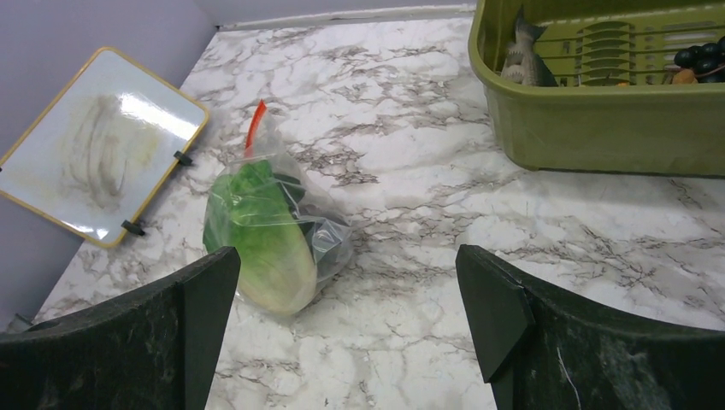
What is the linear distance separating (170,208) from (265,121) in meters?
0.228

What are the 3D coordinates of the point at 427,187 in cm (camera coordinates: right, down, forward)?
(8.2, -2.7, 49.6)

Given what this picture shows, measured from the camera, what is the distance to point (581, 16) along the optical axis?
1.624 feet

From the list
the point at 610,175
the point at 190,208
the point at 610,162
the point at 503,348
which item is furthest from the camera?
the point at 190,208

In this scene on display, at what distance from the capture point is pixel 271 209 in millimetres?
403

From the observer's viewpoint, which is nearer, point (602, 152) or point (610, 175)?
point (602, 152)

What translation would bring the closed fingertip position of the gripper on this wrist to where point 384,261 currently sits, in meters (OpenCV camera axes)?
(0.031, 0.050, 0.320)

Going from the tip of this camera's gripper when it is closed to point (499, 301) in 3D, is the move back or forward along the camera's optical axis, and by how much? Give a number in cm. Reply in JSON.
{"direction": "back", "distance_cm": 4.3}

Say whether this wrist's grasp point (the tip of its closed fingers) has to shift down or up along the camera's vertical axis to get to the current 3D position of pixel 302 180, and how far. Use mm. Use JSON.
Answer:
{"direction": "up", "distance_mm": 52}

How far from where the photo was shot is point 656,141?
336 mm

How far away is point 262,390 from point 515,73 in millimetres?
487

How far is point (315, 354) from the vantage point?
1.468 feet

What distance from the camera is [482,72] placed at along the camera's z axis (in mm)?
332

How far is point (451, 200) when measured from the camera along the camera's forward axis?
475mm

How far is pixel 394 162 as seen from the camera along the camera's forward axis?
530mm

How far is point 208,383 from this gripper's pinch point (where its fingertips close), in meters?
0.066

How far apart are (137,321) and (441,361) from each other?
36.8cm

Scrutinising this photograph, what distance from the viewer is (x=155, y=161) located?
2.134 ft

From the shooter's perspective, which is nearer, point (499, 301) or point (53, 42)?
point (499, 301)

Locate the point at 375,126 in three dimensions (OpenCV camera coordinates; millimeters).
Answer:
(16, -125, 573)

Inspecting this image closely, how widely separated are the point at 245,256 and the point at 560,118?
34.0 centimetres

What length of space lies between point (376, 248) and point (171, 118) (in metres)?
0.460

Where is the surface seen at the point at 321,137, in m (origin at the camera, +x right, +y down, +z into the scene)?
(-0.070, -0.113, 0.601)

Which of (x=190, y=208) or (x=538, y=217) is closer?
(x=538, y=217)

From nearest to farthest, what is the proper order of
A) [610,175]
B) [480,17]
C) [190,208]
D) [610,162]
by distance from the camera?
[480,17]
[610,162]
[610,175]
[190,208]

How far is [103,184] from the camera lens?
24.49 inches

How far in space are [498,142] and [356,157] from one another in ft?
0.682
